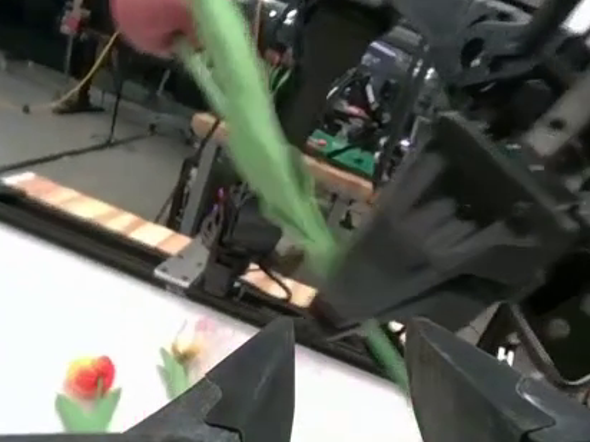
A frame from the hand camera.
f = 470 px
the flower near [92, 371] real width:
0.039 metres
